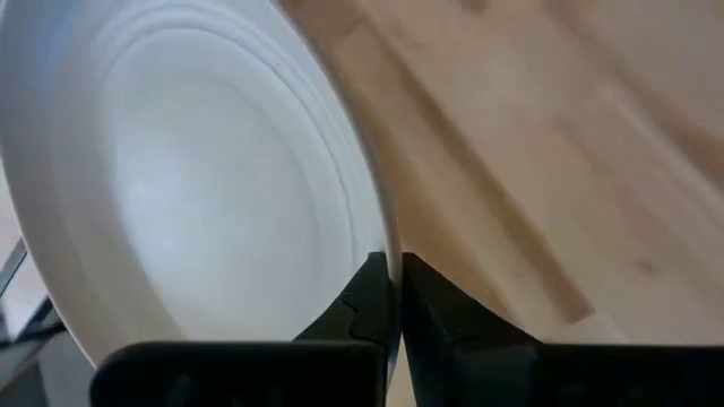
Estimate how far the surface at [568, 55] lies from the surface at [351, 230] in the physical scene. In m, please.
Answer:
About 0.20m
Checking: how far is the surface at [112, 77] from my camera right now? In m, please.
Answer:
About 0.16m
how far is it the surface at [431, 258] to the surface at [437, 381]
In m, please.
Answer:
About 0.21m
